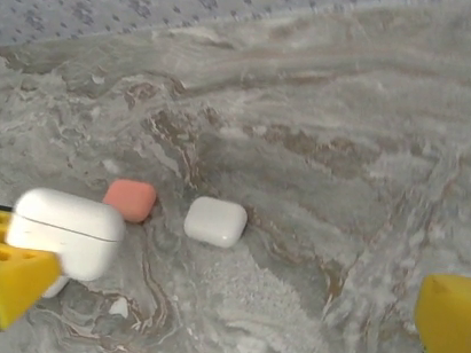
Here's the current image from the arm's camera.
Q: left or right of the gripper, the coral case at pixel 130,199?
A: left
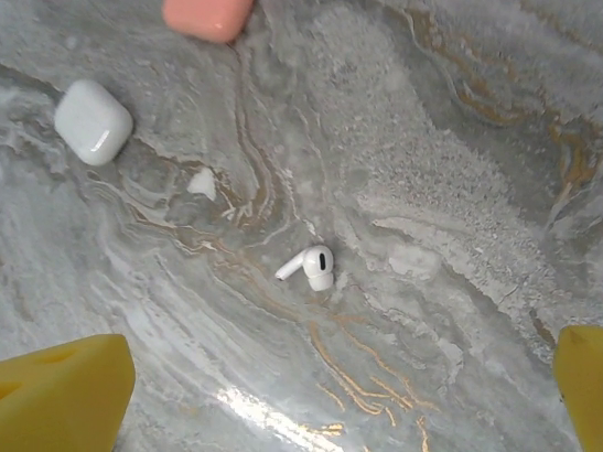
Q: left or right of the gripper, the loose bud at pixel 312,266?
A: left
